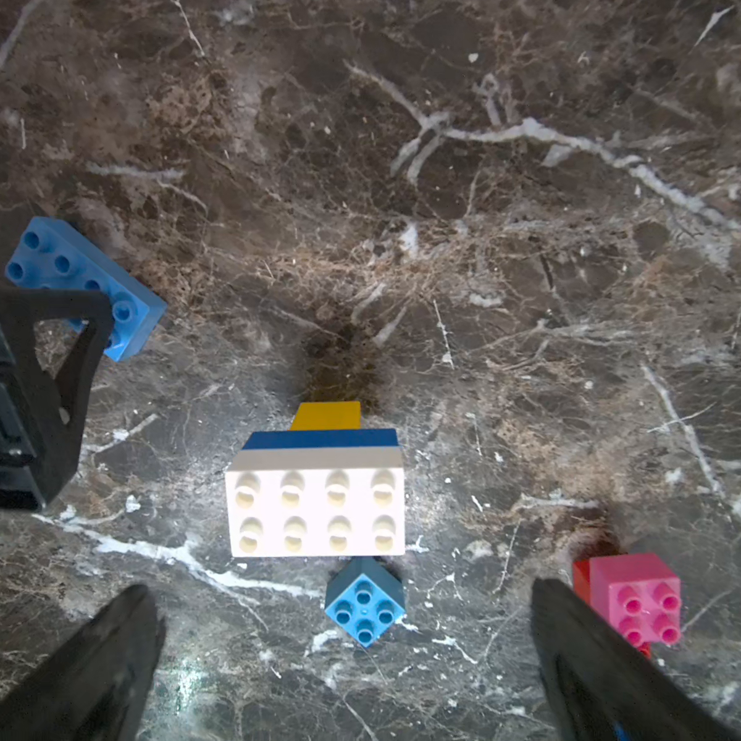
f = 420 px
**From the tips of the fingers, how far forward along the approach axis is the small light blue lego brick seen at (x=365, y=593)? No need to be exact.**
86 mm.

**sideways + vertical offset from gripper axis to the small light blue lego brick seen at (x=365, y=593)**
10 mm right, 111 mm down.

